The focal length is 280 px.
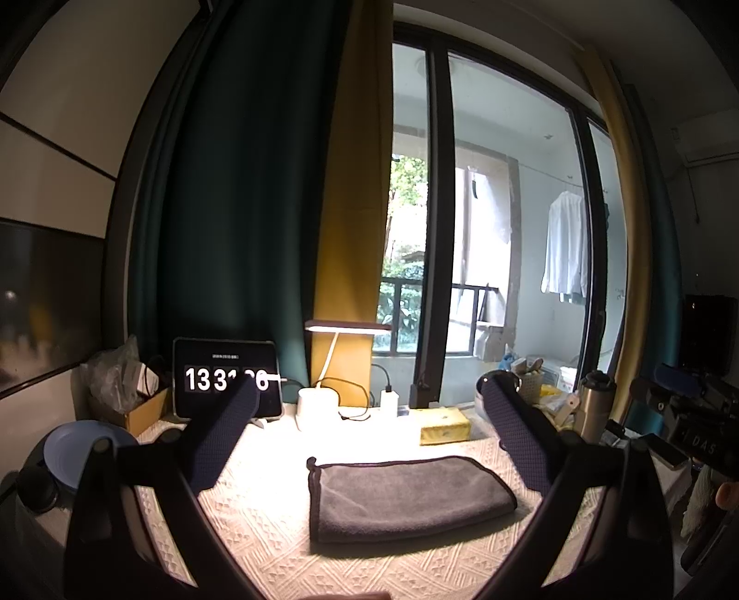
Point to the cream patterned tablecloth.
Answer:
(277, 545)

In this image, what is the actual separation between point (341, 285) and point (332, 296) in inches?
1.19

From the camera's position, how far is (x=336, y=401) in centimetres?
61.8

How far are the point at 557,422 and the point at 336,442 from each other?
19.45 inches

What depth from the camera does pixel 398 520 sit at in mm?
287

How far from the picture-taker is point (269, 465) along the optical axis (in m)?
0.409

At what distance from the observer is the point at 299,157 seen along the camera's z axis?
557 mm

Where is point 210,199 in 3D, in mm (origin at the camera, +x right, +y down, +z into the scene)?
(-361, -230, 557)

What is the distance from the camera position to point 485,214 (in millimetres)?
1503

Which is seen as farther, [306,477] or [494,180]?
[494,180]

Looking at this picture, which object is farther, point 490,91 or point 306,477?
point 490,91

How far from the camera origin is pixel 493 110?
1129 millimetres

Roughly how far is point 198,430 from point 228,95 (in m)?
0.774

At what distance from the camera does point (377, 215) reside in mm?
600

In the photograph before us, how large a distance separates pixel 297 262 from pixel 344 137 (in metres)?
0.305

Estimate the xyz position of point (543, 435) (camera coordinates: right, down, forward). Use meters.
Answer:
(0.054, 0.042, 0.066)

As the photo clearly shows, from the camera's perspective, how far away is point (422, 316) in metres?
0.844

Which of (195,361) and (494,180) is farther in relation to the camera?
(494,180)

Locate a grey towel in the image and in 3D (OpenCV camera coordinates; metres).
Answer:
[407, 496], at (0.062, 0.303, 0.351)
